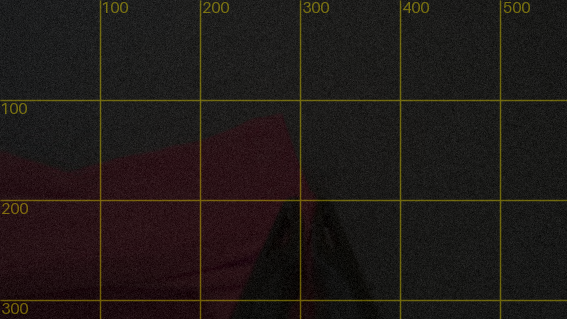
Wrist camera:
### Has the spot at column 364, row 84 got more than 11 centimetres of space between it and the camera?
Yep.

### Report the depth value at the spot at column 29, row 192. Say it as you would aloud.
Fifteen centimetres.

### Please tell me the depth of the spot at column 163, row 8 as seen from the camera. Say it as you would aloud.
Twenty-three centimetres.

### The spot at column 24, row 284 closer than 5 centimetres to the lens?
Nope.

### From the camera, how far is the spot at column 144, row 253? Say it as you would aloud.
Twelve centimetres.

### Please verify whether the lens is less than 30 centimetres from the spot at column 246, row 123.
Yep.

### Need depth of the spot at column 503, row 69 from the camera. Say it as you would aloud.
Eighteen centimetres.

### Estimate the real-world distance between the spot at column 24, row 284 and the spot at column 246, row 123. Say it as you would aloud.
Eleven centimetres.

